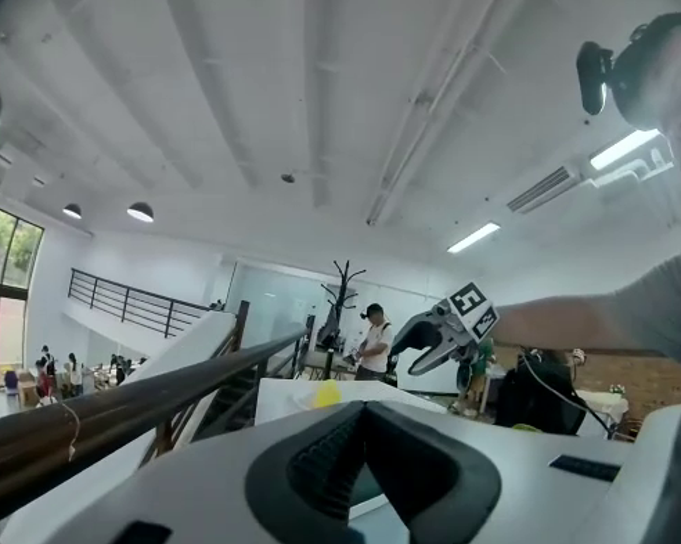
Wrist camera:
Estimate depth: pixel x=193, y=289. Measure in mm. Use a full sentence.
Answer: From the lens, pixel x=193, y=289 is about 4158 millimetres away.
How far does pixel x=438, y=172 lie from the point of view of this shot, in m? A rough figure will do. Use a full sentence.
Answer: The camera sees pixel x=438, y=172 at a depth of 2.74 metres.
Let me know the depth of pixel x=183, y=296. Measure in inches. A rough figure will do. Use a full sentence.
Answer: The z-distance from the camera to pixel x=183, y=296 is 161 inches.
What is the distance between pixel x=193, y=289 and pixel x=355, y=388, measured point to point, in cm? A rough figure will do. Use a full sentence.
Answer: The vector from pixel x=193, y=289 to pixel x=355, y=388 has a length of 487 centimetres.
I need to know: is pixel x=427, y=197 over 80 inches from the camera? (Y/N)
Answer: Y
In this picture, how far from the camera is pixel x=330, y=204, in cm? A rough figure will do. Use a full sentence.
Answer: The estimated depth of pixel x=330, y=204 from the camera is 448 centimetres.
